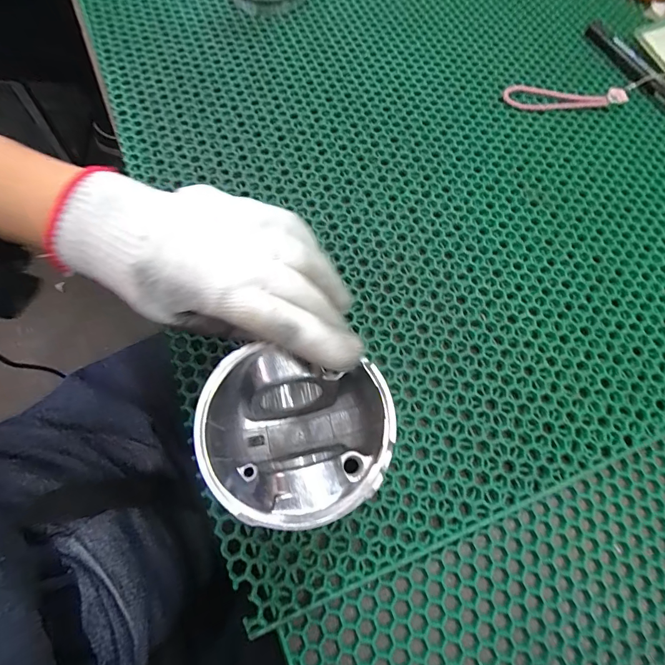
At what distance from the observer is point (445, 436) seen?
269mm

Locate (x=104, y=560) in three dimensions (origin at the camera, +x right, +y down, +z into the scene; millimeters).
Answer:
(-170, 170, 287)

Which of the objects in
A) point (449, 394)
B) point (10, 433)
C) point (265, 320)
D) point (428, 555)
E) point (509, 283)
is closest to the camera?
point (265, 320)

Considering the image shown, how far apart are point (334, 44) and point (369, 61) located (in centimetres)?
4.6

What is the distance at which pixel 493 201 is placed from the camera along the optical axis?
346mm

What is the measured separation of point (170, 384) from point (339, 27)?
464mm

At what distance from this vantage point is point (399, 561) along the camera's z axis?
0.791 ft

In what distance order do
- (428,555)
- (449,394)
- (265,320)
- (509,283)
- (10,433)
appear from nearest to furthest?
(265,320), (428,555), (449,394), (509,283), (10,433)

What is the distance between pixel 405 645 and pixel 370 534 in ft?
0.199

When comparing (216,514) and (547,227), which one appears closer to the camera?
(216,514)

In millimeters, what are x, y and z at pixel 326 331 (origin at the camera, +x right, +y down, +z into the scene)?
(-3, -1, 186)

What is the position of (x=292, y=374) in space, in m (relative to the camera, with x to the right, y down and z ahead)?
(-0.021, 0.022, 0.198)

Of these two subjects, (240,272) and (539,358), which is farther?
(539,358)

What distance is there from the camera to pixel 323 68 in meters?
0.396

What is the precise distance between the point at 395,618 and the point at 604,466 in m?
0.176

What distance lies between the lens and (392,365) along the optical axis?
0.937ft

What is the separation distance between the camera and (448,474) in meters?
0.263

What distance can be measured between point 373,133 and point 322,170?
6.9cm

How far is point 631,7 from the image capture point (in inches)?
18.13

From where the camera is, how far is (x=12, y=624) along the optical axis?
0.587 feet

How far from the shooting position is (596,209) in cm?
34.9

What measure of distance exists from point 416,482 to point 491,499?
51 mm
